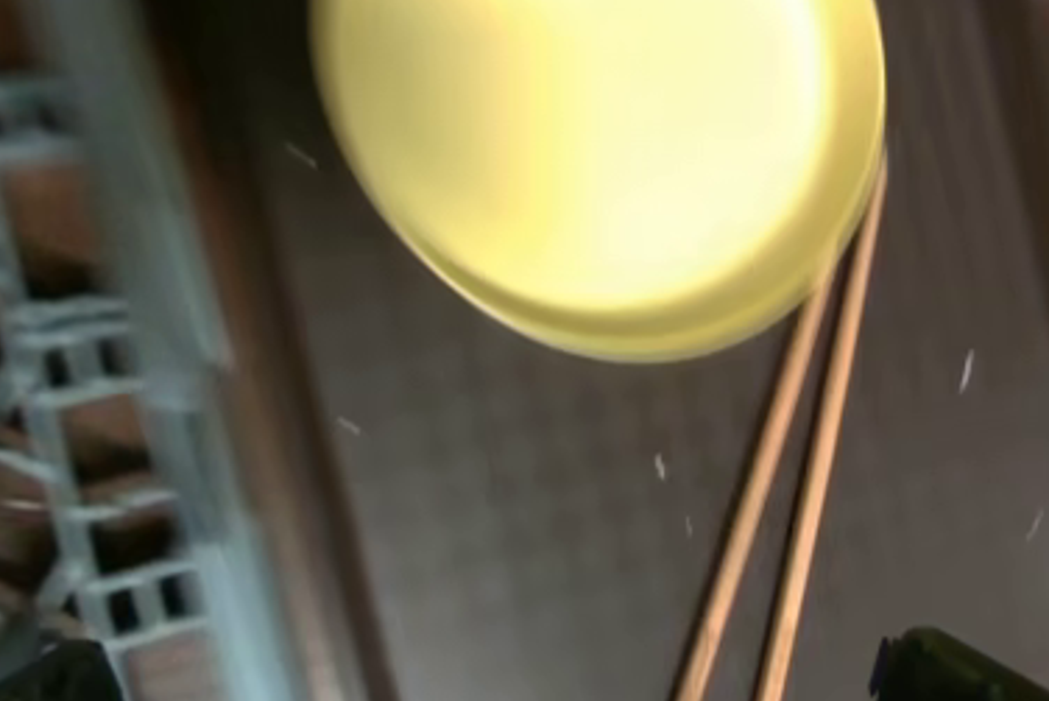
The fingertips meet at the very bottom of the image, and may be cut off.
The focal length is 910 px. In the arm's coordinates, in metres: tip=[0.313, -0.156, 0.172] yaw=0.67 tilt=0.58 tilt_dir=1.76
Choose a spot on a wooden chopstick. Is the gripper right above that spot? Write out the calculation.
Wooden chopstick: pixel (829, 417)
Going straight down, the gripper lands at: (311, 503)
Gap right in the image: about 0.178 m
Gap up in the image: about 0.026 m
Image right, in the arm's axes = (cos(yaw), sin(yaw)) = (cos(0.67), sin(0.67)) = (0.784, 0.621)
Image up, in the arm's axes = (-sin(yaw), cos(yaw)) = (-0.621, 0.784)
Move = gap right * image right + gap up * image up = 0.178 * (0.784, 0.621) + 0.026 * (-0.621, 0.784) = (0.123, 0.131) m
New position = tip + move = (0.313, -0.156) + (0.123, 0.131) = (0.436, -0.025) m
Distance to move = sqrt(0.123^2 + 0.131^2) = 0.180 m
Lined up (within 0.02 m)? 0.180 >= 0.02, so no
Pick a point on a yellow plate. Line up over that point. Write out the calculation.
Yellow plate: pixel (601, 34)
Going straight down, the gripper lands at: (311, 503)
Gap right in the image: about 0.090 m
Gap up in the image: about 0.148 m
Image right, in the arm's axes = (cos(yaw), sin(yaw)) = (cos(0.67), sin(0.67)) = (0.784, 0.621)
Image up, in the arm's axes = (-sin(yaw), cos(yaw)) = (-0.621, 0.784)
Move = gap right * image right + gap up * image up = 0.090 * (0.784, 0.621) + 0.148 * (-0.621, 0.784) = (-0.021, 0.172) m
New position = tip + move = (0.313, -0.156) + (-0.021, 0.172) = (0.292, 0.016) m
Distance to move = sqrt((-0.021)^2 + 0.172^2) = 0.173 m
Lined up to begin with (within 0.02 m)? 0.173 >= 0.02, so no
